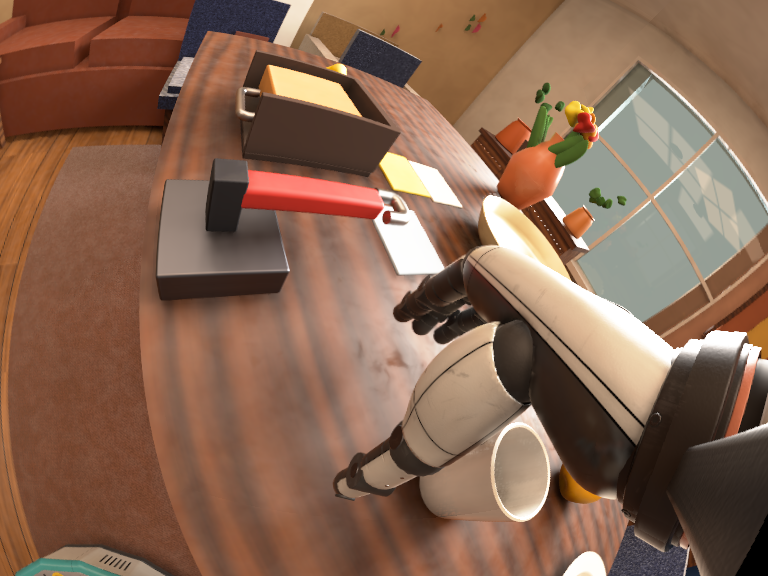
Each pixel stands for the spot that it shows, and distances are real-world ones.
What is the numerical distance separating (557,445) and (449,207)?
1.885 ft

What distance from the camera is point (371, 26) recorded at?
1964mm

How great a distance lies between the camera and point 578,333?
0.074m

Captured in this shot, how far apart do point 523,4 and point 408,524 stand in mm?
4058

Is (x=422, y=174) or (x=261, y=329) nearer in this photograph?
(x=261, y=329)

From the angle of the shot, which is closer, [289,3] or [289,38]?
[289,3]

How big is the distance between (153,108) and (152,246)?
1.616 meters

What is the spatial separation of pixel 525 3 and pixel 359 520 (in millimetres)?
4081

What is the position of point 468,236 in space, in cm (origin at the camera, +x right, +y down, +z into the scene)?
(16.9, -10.3, 56.8)

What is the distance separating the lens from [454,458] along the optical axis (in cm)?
11.0

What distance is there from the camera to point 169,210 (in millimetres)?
213

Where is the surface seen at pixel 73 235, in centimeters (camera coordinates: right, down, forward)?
(-122.3, -20.7, 68.3)

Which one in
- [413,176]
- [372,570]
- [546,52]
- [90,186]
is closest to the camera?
[372,570]

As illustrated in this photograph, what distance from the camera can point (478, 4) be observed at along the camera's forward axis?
1903mm

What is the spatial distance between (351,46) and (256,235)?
1.662m

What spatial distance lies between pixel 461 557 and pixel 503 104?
12.656 ft

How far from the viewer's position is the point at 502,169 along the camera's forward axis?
70.10 inches

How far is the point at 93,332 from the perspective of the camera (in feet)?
2.036

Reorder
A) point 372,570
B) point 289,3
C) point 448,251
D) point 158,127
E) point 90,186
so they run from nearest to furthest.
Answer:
point 372,570, point 448,251, point 90,186, point 289,3, point 158,127

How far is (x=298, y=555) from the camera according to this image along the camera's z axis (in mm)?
155

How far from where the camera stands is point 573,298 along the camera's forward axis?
0.085 metres

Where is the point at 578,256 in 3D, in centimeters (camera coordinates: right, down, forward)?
(184.4, -29.9, 236.7)

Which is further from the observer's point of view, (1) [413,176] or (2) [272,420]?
(1) [413,176]
